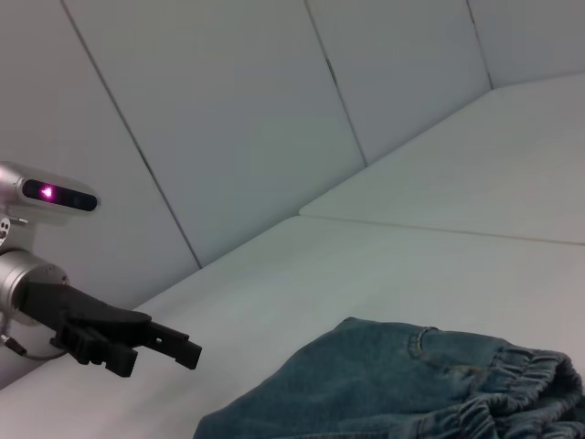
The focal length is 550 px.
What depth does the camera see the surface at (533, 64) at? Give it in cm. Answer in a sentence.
The surface at (533, 64) is at a depth of 110 cm.

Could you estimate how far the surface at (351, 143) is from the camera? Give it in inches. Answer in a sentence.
The camera sees the surface at (351, 143) at a depth of 43 in.

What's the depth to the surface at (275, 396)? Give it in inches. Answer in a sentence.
From the lens, the surface at (275, 396) is about 18 in away.

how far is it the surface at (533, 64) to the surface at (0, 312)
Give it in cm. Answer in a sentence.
The 3D distance between the surface at (533, 64) and the surface at (0, 312) comes to 102 cm.

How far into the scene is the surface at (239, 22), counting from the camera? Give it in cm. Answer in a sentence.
The camera is separated from the surface at (239, 22) by 95 cm.

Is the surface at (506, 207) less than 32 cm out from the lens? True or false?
False.

